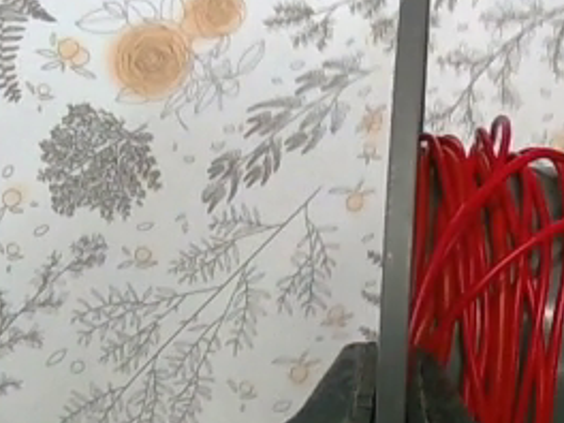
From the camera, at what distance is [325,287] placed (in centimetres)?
41.3

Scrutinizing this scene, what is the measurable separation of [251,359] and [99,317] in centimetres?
7.7

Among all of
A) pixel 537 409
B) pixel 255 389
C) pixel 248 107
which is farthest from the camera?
pixel 248 107

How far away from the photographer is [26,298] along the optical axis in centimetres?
42.9

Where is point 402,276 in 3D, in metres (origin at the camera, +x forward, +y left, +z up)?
(0.108, -0.016, -0.008)

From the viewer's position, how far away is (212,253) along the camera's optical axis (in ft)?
1.387

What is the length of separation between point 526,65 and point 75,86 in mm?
230

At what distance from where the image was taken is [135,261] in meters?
0.426

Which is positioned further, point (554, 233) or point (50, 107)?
point (50, 107)

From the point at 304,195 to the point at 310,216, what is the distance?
0.037ft

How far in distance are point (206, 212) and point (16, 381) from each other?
0.123 metres

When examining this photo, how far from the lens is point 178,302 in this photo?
420mm

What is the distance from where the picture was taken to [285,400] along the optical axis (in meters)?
0.404

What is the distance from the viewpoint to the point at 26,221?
0.437 m

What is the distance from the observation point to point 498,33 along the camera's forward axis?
0.427 m

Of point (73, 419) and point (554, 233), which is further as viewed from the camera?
point (73, 419)

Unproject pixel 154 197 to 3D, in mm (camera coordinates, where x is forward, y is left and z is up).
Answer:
(432, 62, 6)
